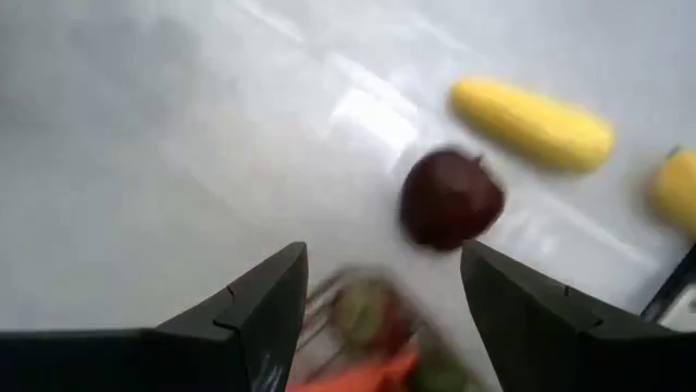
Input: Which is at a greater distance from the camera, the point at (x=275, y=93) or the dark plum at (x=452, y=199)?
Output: point at (x=275, y=93)
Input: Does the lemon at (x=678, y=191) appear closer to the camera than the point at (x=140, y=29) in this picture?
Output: yes
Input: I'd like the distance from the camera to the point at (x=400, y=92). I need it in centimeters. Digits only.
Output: 28.9
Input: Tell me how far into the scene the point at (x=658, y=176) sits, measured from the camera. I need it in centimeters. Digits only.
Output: 26.3
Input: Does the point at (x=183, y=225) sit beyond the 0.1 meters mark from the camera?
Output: yes
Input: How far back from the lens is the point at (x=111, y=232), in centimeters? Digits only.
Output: 31.6
